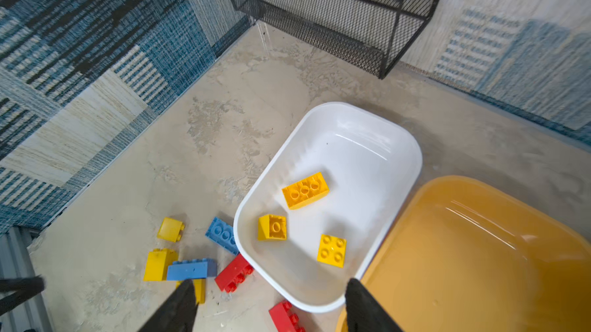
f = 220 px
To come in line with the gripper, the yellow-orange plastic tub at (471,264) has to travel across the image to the left.
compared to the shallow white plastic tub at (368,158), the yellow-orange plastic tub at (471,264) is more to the right in this shot.
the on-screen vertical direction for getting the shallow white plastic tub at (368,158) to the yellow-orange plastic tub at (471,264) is down
